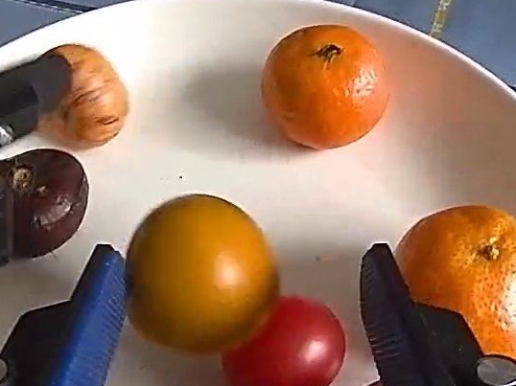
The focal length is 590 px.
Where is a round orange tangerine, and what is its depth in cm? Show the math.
Position in the image: (324, 84)
Opposite edges: (261, 98), (386, 76)
Size in pixels = √((386 − 261)² + (98 − 76)²) = 127 px
Real size ≈ 4.4 cm
Depth = focal length × real size ÷ size in pixels = 590 × 4.4 ÷ 127 = 20.4 cm
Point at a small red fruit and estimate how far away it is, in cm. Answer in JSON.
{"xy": [286, 351], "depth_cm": 13.5}
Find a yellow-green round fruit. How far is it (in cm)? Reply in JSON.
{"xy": [201, 274], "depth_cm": 11.9}
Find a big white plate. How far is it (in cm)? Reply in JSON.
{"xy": [469, 136], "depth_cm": 19.5}
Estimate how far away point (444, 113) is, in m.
0.204
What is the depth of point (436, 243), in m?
0.140
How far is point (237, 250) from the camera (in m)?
0.124
